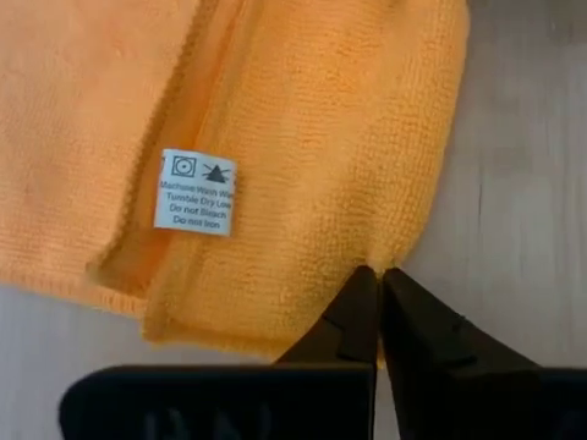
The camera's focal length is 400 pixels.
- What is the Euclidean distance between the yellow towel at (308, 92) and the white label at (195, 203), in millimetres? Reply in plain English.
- Straight-line distance, the yellow towel at (308, 92) to the white label at (195, 203): 48mm.
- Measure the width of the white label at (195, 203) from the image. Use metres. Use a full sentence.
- The white label at (195, 203) is roughly 0.021m across.
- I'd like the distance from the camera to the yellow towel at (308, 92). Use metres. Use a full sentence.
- In this image, the depth of the yellow towel at (308, 92) is roughly 0.121m.
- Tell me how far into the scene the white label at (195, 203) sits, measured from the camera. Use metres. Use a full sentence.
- The white label at (195, 203) sits 0.114m from the camera.
